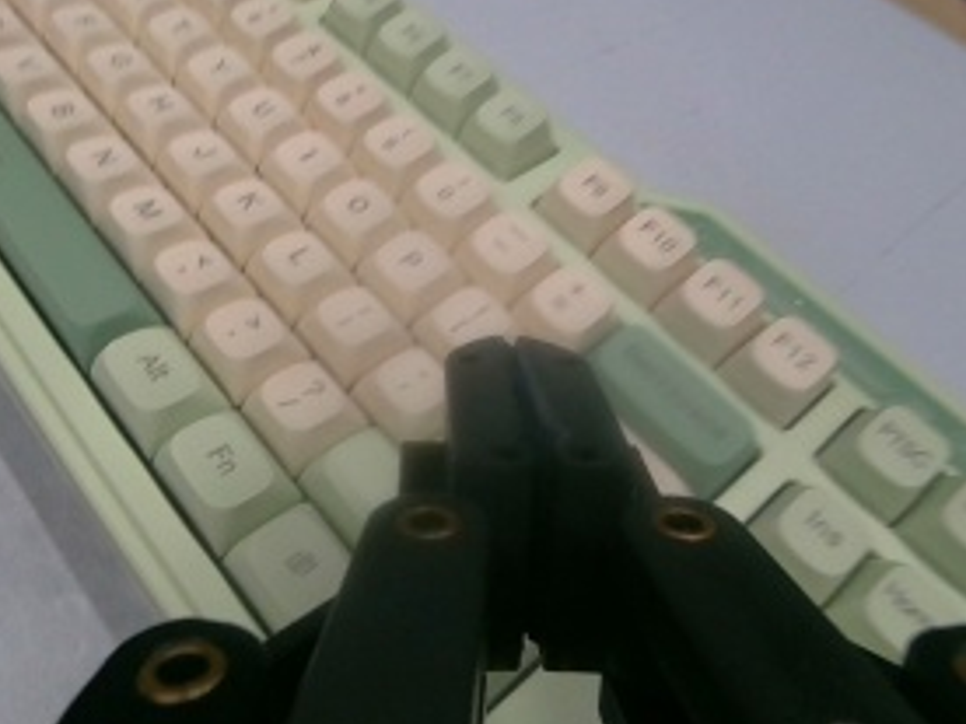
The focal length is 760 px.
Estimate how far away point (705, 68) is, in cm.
28.2
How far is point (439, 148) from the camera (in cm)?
17.9
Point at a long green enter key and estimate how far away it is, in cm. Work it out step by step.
Pixel: (673, 410)
Edge pixels: (606, 339), (739, 473)
Size in the image = √((739 - 606)² + (473 - 339)²) = 189 px
Real size ≈ 3.6 cm
Distance = focal length × real size / size in the image = 760 × 3.6 / 189 = 14.5 cm
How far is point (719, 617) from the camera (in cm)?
6.0
